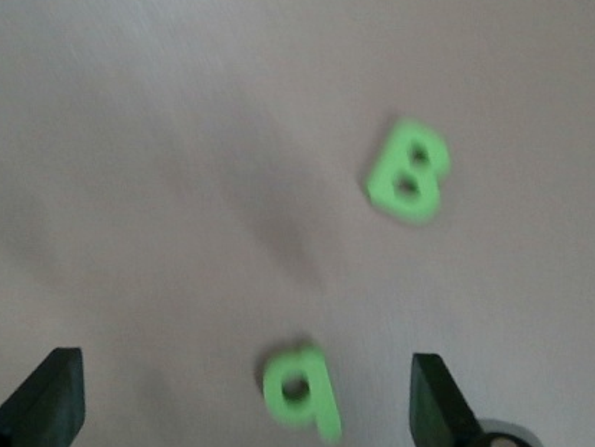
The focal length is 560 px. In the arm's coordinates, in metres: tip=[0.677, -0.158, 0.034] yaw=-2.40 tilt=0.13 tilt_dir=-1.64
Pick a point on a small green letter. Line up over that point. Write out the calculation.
Small green letter: pixel (296, 377)
Spot straight below the gripper: (245, 340)
Offset right in the picture ≈ 0.018 m
Offset up in the picture ≈ -0.013 m
Picture right, in the arm's axes = (cos(yaw), sin(yaw)) = (cos(-2.40), sin(-2.40)) = (-0.737, -0.675)
Picture up, in the arm's axes = (-sin(yaw), cos(yaw)) = (0.675, -0.737)
Move = offset right × picture right + offset up × picture up = 0.018 × (-0.737, -0.675) + (-0.013) × (0.675, -0.737) = (-0.022, -0.003) m
Target = tip + move = (0.677, -0.158) + (-0.022, -0.003) = (0.655, -0.161) m
Distance to move = √((-0.022)² + (-0.003)²) = 0.022 m
Already lined up (within 0.02 m)? 0.022 ≥ 0.02, so no
